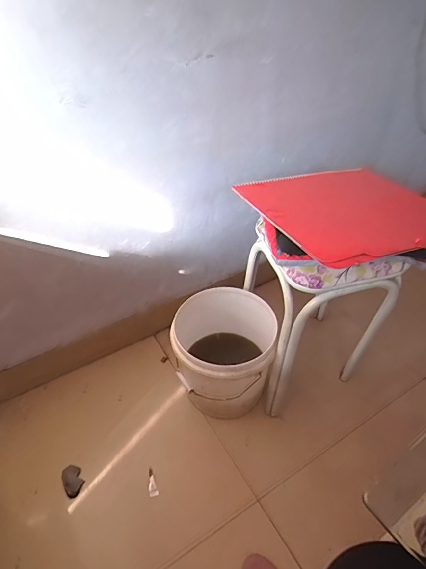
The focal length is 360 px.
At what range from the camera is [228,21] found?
728 millimetres

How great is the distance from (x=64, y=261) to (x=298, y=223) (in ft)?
2.32

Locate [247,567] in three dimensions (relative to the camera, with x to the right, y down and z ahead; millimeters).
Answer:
(68, 567, 723)

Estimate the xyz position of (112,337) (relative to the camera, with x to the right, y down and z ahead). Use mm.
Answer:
(-310, 163, 1116)

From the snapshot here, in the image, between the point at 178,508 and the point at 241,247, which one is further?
the point at 241,247

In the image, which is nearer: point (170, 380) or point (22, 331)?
point (22, 331)

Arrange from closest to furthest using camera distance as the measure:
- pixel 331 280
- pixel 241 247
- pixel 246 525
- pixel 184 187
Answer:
pixel 331 280, pixel 246 525, pixel 184 187, pixel 241 247

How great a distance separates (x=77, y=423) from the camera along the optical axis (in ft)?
3.15

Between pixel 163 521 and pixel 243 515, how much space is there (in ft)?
0.58

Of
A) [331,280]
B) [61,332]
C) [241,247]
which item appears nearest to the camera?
[331,280]

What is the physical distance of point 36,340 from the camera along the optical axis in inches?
39.52

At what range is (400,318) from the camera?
1637 millimetres

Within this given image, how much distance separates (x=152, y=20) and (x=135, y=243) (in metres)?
0.49

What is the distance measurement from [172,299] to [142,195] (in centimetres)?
36.4

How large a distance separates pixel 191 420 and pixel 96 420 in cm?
25.3

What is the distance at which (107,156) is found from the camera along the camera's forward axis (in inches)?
31.90

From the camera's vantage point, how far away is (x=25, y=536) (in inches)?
30.55

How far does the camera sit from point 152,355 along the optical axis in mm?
1120

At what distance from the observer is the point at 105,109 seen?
0.75 m

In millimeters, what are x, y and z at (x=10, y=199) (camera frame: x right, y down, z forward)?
(-420, -175, 746)

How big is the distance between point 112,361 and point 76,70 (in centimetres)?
77.5

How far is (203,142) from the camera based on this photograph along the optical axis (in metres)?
0.87

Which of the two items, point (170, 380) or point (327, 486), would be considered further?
point (170, 380)
